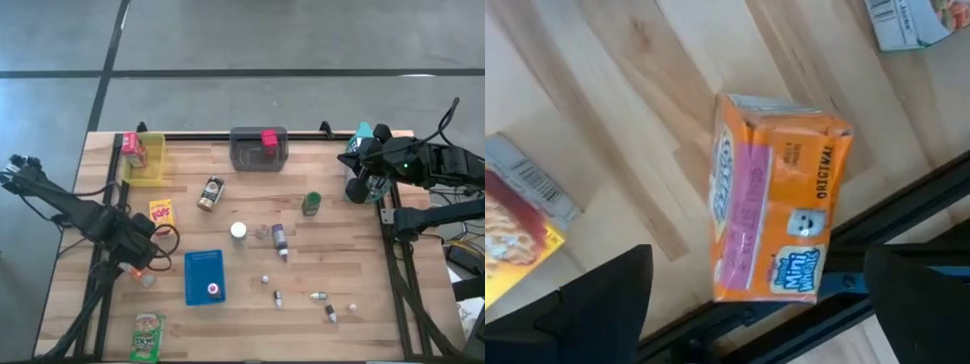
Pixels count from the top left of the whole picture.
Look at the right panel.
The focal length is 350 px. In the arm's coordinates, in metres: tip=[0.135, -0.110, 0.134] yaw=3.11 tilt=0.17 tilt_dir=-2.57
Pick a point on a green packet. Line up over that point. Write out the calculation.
Green packet: at (921, 19)
Where the gripper would land: (752, 244)
Gap right in the picture ≈ 0.106 m
Gap up in the picture ≈ 0.091 m
Picture right, in the arm's axes = (cos(yaw), sin(yaw)) = (cos(3.11), sin(3.11)) = (-1.000, 0.032)
Picture up, in the arm's axes = (-sin(yaw), cos(yaw)) = (-0.032, -1.000)
Move = gap right * picture right + gap up * picture up = 0.106 * (-1.000, 0.032) + 0.091 * (-0.032, -1.000) = (-0.109, -0.088) m
Goal = tip + move = (0.135, -0.110) + (-0.109, -0.088) = (0.026, -0.198) m
Distance to move = sqrt((-0.109)^2 + (-0.088)^2) = 0.140 m
Already lined up (within 0.02 m)? 0.140 >= 0.02, so no
